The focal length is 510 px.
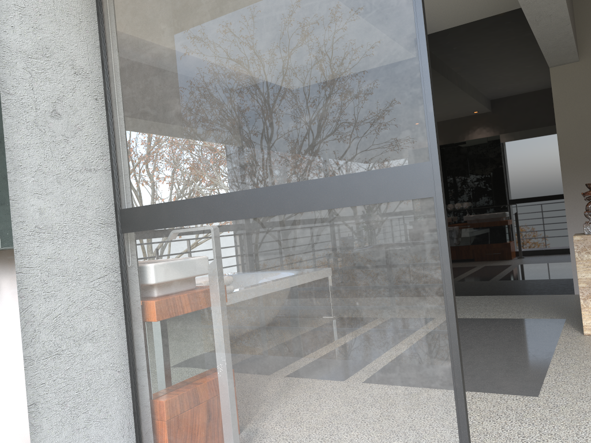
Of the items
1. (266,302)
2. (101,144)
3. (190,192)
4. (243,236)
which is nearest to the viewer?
(266,302)

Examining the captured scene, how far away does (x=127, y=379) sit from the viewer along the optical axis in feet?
6.44

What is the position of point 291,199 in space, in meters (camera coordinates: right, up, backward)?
(-0.01, 0.05, -1.57)

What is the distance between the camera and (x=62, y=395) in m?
1.73

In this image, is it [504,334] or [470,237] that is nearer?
[504,334]

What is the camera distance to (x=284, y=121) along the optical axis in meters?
3.09

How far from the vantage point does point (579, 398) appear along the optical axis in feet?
8.00

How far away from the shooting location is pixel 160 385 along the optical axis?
96.1 inches

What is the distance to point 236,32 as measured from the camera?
384cm

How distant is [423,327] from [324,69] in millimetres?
2110

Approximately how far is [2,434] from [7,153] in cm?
173

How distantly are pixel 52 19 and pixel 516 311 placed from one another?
429 cm

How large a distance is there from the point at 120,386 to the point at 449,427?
208 centimetres

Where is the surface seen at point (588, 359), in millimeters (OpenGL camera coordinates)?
(1730, -847, -3023)

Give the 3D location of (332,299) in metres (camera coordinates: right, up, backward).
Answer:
(0.08, -0.18, -1.09)

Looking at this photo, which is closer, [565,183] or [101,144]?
[101,144]

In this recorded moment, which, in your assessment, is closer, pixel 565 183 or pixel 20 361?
pixel 20 361

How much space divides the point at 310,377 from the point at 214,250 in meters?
1.14

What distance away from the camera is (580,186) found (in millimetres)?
5107

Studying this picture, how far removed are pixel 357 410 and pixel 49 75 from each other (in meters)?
2.05

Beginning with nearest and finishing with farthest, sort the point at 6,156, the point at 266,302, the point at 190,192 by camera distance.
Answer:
the point at 266,302 < the point at 6,156 < the point at 190,192

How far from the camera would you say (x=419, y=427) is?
305 centimetres

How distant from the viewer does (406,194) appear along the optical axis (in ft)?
4.52
